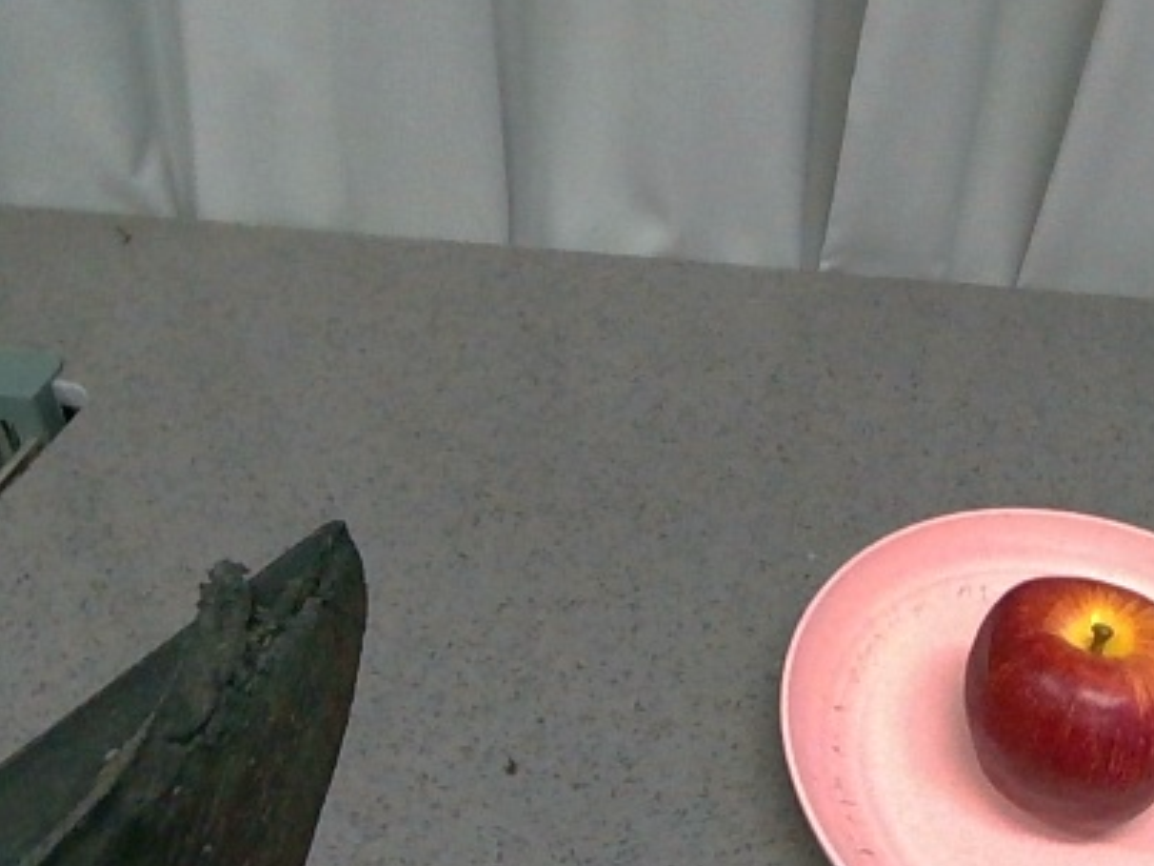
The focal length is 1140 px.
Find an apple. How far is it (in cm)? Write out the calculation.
Position in the image: (1084, 675)
Opposite edges: (1084, 578), (1084, 830)
Size in the image = 830 - 578 = 252 px
Physical size ≈ 8.1 cm
Distance = focal length × physical size / size in the image = 1140 × 8.1 / 252 = 36.6 cm
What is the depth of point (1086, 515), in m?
0.545
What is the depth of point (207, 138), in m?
0.715
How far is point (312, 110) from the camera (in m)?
0.696
